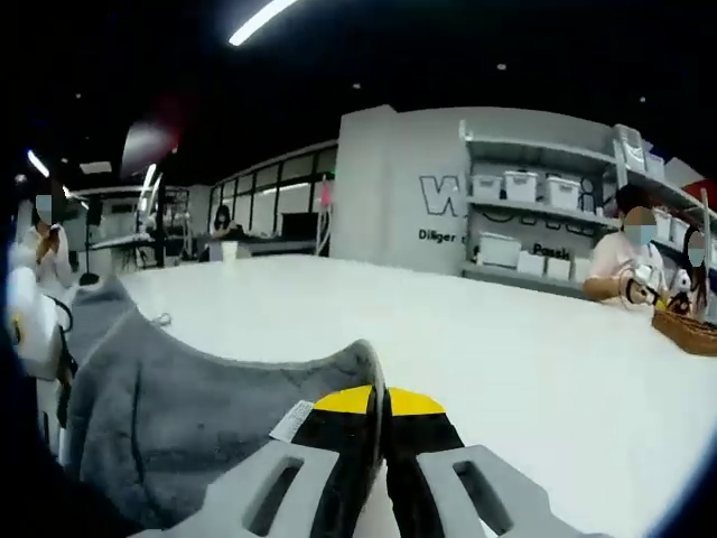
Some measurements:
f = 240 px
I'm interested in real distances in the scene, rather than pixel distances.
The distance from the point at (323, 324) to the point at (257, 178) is 5.62 metres.
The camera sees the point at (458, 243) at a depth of 2.45 metres.
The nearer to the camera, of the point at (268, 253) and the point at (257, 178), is the point at (268, 253).
